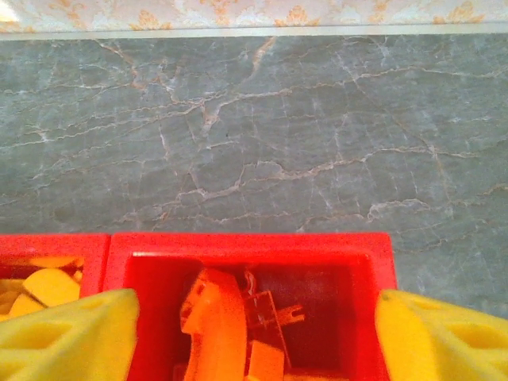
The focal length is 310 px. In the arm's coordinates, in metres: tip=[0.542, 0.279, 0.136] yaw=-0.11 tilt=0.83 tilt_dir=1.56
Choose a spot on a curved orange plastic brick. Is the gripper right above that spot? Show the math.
Curved orange plastic brick: pixel (212, 313)
Going straight down, the gripper lands at: (274, 306)
Error right in the image ~ -0.029 m
Error up in the image ~ -0.004 m
Image right, in the arm's axes = (cos(yaw), sin(yaw)) = (cos(-0.11), sin(-0.11)) = (0.994, -0.110)
Image up, in the arm's axes = (-sin(yaw), cos(yaw)) = (0.110, 0.994)
Move = error right * image right + error up * image up = -0.029 * (0.994, -0.110) + (-0.004) * (0.110, 0.994) = (-0.029, -0.001) m
New position = tip + move = (0.542, 0.279) + (-0.029, -0.001) = (0.513, 0.278) m
Distance to move = sqrt((-0.029)**2 + (-0.001)**2) = 0.029 m
Lined up (within 0.02 m)? 0.029 >= 0.02, so no
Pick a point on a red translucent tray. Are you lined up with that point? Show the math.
Red translucent tray: pixel (334, 274)
Going straight down, the gripper lands at: (274, 306)
Error right in the image ~ 0.037 m
Error up in the image ~ 0.019 m
Image right, in the arm's axes = (cos(yaw), sin(yaw)) = (cos(-0.11), sin(-0.11)) = (0.994, -0.110)
Image up, in the arm's axes = (-sin(yaw), cos(yaw)) = (0.110, 0.994)
Move = error right * image right + error up * image up = 0.037 * (0.994, -0.110) + 0.019 * (0.110, 0.994) = (0.039, 0.015) m
New position = tip + move = (0.542, 0.279) + (0.039, 0.015) = (0.581, 0.294) m
Distance to move = sqrt(0.039**2 + 0.015**2) = 0.042 m
Lined up (within 0.02 m)? 0.042 >= 0.02, so no
